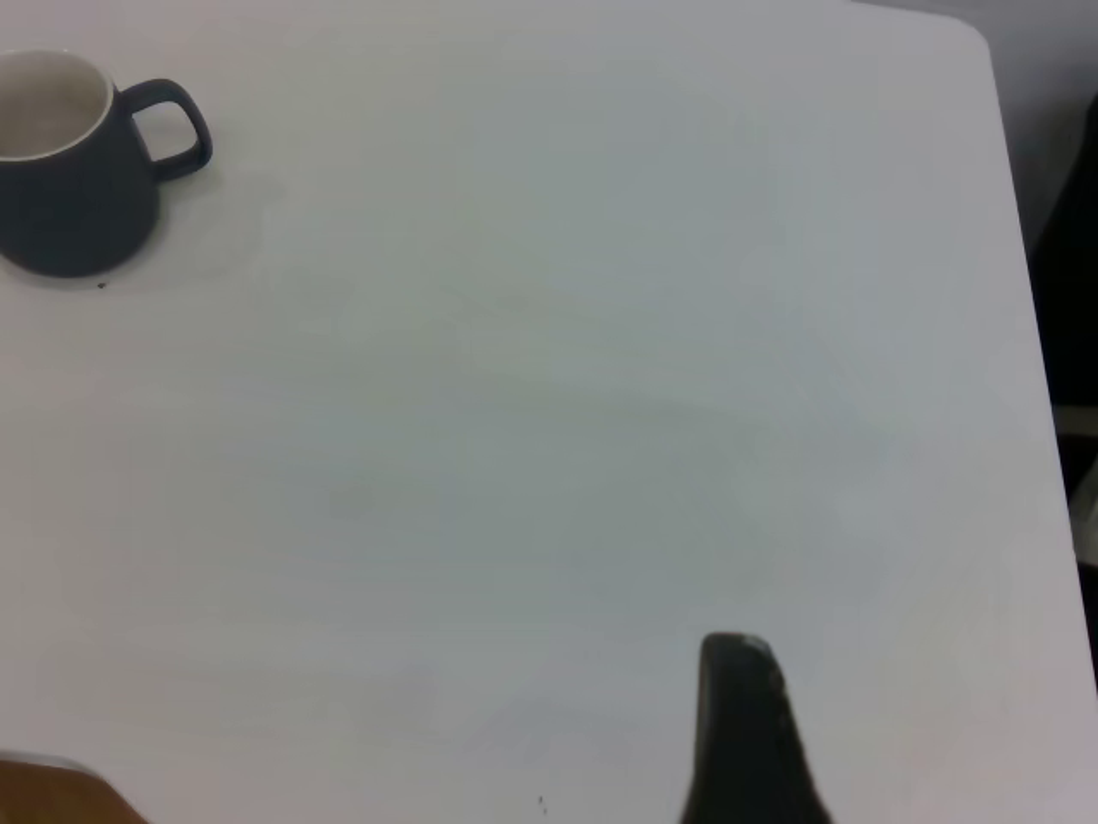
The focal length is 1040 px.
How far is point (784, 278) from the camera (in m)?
0.596
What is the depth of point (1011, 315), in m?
0.597
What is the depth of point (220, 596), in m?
0.479
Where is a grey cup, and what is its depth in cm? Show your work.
Location: (71, 187)
Edge pixels: (106, 76), (106, 272)
Size in the image = 272 − 76 = 196 px
True size ≈ 10.2 cm
Depth = focal length × true size ÷ size in the image = 1040 × 10.2 ÷ 196 = 54.1 cm
